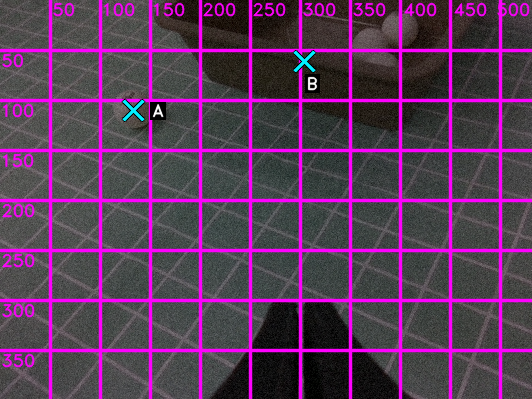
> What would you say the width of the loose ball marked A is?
0.043 m wide.
